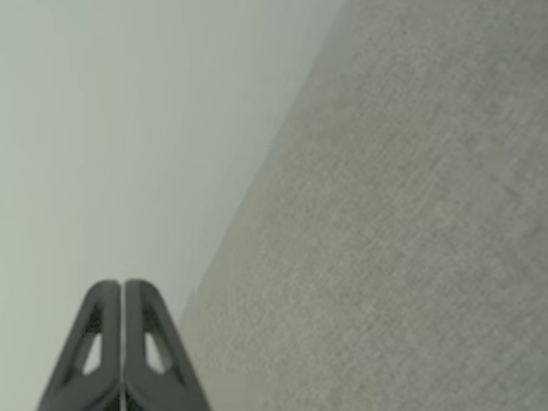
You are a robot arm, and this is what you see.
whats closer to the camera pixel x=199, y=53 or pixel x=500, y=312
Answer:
pixel x=500, y=312
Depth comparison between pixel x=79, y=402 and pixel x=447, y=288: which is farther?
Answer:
pixel x=447, y=288
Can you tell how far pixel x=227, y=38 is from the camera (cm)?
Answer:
57.0cm
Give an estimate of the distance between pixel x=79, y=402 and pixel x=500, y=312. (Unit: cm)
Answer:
15.1cm
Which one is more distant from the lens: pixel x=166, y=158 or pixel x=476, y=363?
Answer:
pixel x=166, y=158
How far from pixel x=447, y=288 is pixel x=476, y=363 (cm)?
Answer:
2.9cm
